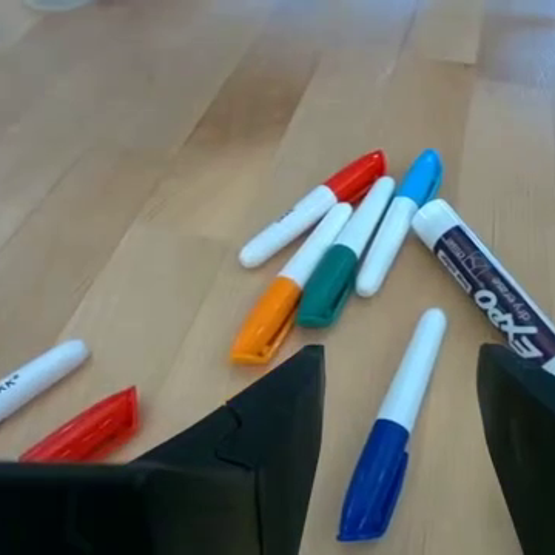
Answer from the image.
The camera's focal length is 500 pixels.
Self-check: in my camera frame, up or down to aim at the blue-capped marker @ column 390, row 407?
down
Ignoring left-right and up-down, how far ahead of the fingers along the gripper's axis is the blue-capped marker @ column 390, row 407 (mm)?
45 millimetres
